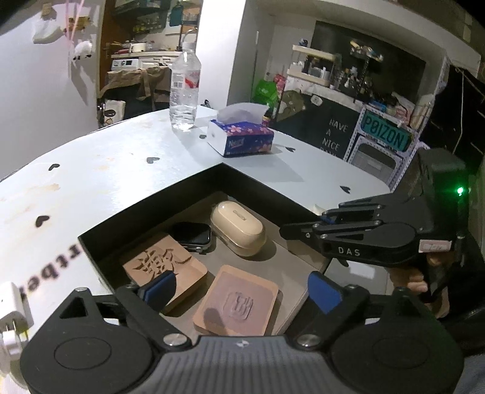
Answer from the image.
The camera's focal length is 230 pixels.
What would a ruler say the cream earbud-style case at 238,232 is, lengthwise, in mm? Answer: 73
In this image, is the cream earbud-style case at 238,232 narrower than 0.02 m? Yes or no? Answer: no
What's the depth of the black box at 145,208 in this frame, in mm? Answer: 215
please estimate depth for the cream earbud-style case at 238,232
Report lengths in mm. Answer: 241
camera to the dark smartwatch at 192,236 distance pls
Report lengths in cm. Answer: 25.4
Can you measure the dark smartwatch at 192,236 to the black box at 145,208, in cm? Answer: 6.4
